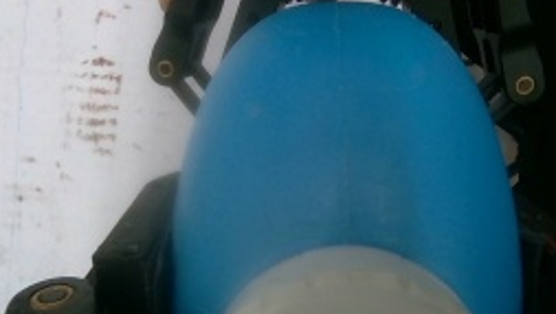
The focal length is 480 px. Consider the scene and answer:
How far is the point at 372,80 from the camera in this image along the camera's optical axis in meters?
0.075

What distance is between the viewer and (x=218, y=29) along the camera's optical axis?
1.142 ft

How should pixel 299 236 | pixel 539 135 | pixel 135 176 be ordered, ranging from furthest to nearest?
pixel 539 135 > pixel 135 176 > pixel 299 236

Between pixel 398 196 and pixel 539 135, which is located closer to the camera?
pixel 398 196

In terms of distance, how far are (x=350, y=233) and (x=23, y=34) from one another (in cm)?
36.7

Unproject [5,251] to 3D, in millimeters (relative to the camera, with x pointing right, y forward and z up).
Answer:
(-217, 375, -75)

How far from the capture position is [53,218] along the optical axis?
369 millimetres

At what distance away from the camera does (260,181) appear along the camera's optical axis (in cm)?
7.1

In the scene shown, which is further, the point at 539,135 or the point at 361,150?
the point at 539,135

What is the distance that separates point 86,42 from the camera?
355mm

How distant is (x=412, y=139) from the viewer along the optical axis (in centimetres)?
7.1

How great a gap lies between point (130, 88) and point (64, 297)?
0.306 metres

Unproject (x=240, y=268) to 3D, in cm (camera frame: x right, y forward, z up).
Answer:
(-0.5, 6.9, -1.6)

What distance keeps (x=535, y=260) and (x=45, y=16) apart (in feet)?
1.218

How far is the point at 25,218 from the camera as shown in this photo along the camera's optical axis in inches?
14.59

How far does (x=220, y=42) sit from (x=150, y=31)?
52 millimetres

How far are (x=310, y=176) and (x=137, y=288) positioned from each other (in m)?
0.031

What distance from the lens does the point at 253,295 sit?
0.057 m

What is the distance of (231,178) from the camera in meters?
0.073

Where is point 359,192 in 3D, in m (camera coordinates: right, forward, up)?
(0.012, 0.068, -0.005)

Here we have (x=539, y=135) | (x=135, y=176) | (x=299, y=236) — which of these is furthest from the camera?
(x=539, y=135)

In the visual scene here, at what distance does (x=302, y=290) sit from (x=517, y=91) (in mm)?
97
